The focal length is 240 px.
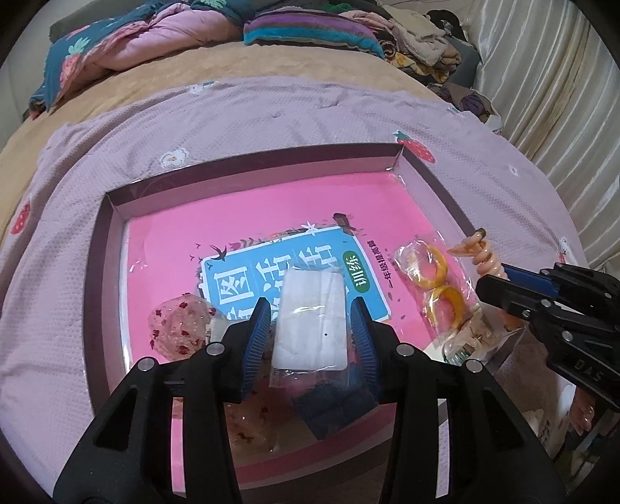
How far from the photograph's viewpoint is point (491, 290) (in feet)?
0.370

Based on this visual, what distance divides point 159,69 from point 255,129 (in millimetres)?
618

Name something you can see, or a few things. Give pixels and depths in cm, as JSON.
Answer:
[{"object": "pink speckled scrunchie", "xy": [178, 330], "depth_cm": 11.2}, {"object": "white card", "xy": [310, 322], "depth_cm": 13.1}, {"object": "shallow pink tray", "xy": [248, 217], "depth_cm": 19.3}, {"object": "blue label", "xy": [261, 253], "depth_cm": 17.6}]

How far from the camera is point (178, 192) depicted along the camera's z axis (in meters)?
0.181

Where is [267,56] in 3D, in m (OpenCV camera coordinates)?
(-0.124, -0.560, 0.528)

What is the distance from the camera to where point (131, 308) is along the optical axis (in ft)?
0.448

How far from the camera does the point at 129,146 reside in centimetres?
21.7

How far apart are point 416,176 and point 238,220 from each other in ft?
0.607

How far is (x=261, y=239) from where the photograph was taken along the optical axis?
0.183 m

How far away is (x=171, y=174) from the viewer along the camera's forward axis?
167 millimetres

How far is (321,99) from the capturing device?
33.9 centimetres

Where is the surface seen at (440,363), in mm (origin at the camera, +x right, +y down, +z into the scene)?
(49, 43, 72)

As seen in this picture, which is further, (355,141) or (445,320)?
(355,141)

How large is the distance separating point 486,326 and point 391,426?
0.323 ft

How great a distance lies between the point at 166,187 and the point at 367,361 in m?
0.194

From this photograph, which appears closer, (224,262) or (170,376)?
(170,376)

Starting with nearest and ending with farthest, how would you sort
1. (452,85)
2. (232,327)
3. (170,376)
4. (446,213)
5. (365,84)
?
(170,376) < (232,327) < (446,213) < (365,84) < (452,85)

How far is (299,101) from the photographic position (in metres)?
0.322
